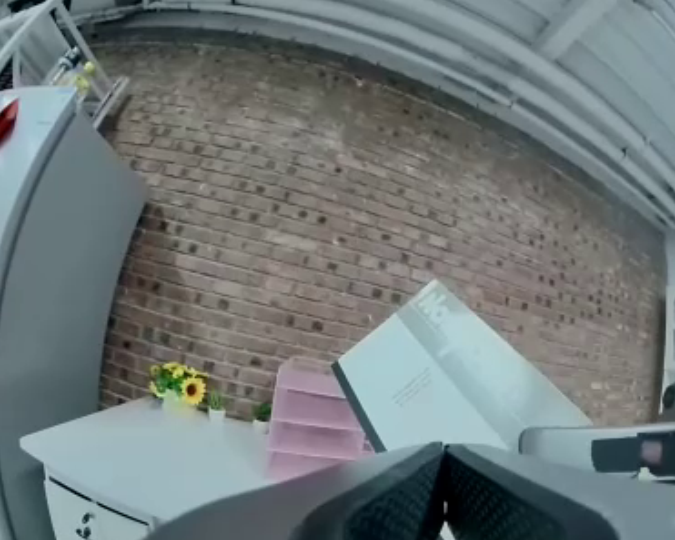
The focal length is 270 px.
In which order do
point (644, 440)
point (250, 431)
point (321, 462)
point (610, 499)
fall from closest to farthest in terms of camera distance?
point (610, 499)
point (644, 440)
point (321, 462)
point (250, 431)

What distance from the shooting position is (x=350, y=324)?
1.049 meters

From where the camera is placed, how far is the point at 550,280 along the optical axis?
112.6cm

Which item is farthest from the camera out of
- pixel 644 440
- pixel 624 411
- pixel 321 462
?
pixel 624 411

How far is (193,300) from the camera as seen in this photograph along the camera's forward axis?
105.1cm

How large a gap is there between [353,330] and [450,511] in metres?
0.976

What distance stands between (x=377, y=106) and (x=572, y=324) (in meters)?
1.531

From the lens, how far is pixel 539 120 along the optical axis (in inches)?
46.74

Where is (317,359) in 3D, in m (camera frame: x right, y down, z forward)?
(-0.084, 0.326, 1.016)

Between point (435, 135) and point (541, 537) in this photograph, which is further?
point (435, 135)

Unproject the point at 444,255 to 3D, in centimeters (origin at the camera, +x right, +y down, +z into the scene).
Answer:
(45.4, -7.2, 112.8)

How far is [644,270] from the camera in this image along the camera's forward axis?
1.192 meters

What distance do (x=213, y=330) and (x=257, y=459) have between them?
0.508 meters

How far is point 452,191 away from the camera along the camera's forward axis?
3.949 ft

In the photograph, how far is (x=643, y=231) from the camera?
4.172ft

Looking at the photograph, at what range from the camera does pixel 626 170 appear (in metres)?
1.071

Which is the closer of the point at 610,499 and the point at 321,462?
the point at 610,499

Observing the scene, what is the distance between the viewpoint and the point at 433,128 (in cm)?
128.3

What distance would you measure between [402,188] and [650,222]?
219.8 cm

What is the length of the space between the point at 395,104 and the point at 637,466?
156.3 centimetres

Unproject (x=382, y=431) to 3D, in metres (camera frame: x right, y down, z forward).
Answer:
(0.028, 0.120, 0.182)

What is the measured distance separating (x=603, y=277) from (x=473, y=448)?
186.4 centimetres
